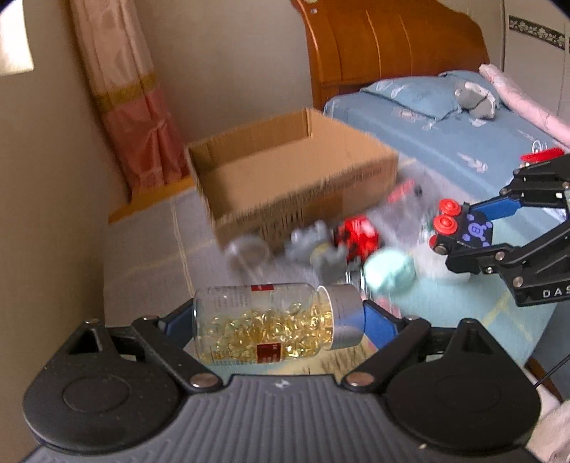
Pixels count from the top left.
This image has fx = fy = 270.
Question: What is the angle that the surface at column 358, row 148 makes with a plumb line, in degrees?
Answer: 0°

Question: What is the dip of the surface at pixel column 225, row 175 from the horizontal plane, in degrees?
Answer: 2°

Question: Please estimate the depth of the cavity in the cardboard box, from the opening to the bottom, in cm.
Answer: 6.3 centimeters

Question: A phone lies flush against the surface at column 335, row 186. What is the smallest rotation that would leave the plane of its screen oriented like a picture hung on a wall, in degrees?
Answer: 1°

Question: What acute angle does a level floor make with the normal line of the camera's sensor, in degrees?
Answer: 43°

